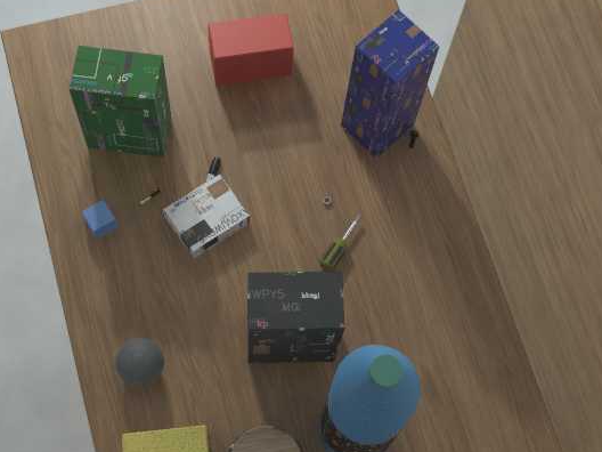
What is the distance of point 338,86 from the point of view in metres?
1.496

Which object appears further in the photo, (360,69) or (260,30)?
(260,30)

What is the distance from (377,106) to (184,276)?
318 mm

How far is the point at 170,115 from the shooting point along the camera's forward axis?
4.781 ft

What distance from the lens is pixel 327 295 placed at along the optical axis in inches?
48.45

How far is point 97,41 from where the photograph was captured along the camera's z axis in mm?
1502

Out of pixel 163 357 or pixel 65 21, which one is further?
pixel 65 21

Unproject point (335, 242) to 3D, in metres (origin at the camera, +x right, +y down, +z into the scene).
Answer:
(0.043, 0.021, 1.400)

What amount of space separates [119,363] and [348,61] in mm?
512

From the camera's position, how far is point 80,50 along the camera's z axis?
1.310 meters

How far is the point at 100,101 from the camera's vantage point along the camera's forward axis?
4.302 ft

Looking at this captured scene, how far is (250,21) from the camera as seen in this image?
4.713ft

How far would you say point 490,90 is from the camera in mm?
1818

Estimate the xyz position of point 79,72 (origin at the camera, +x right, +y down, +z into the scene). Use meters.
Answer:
(-0.257, -0.178, 1.301)

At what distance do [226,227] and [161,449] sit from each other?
0.922ft

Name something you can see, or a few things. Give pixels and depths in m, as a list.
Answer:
- box [121, 101]: 1.305 m
- block [251, 49]: 1.422 m

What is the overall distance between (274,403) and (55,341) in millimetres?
783
